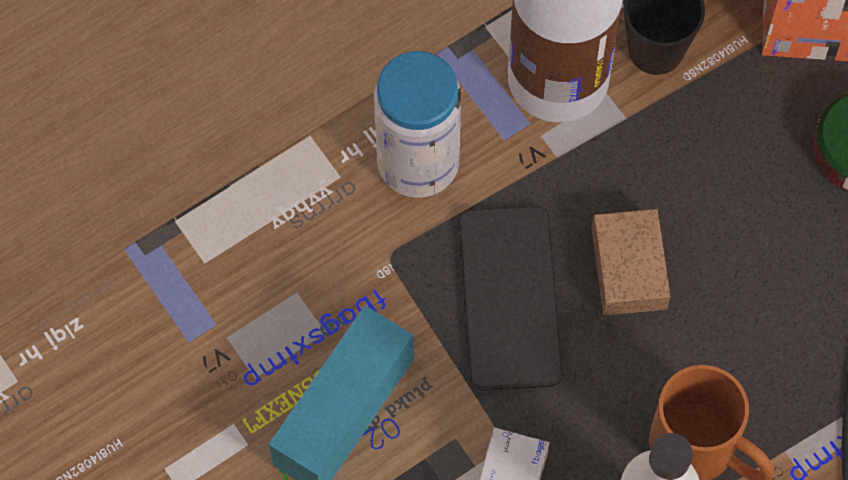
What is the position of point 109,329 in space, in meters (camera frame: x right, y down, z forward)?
(-0.261, 0.074, 2.020)

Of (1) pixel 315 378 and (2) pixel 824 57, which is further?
(2) pixel 824 57

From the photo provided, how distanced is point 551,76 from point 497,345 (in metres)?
0.226

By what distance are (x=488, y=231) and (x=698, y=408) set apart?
0.229 m

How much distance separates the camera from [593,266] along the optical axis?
203.8 cm

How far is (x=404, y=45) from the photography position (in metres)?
2.834

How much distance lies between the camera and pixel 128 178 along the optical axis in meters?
2.774

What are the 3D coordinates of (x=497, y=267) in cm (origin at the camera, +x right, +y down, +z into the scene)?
(6.1, 2.3, 202.9)

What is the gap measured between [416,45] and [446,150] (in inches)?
33.97

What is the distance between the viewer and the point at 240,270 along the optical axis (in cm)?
203.9

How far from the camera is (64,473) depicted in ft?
6.482

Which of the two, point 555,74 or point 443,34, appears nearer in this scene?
point 555,74

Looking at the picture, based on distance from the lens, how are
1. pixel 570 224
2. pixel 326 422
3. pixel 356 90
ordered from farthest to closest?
pixel 356 90 → pixel 570 224 → pixel 326 422

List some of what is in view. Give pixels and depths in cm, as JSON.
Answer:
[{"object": "block", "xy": [343, 398], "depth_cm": 193.3}, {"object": "box", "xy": [630, 262], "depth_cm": 200.5}]

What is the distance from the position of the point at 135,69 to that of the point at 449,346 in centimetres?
93.0

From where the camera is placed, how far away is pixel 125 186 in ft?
9.089

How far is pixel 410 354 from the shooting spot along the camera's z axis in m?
1.986

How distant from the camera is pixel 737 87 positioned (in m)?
2.098
